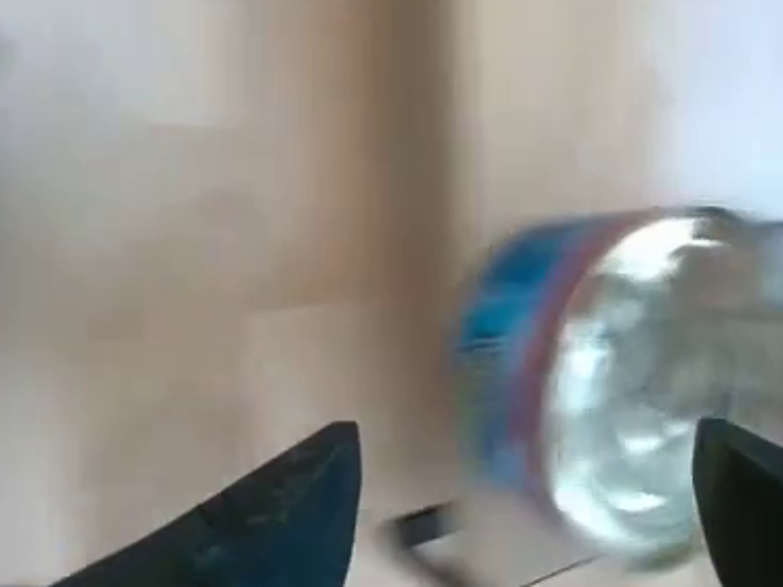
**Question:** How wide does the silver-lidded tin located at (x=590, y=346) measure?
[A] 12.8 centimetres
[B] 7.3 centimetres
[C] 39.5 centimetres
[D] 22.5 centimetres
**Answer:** B

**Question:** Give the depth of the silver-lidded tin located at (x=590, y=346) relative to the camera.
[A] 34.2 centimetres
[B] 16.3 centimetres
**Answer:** B

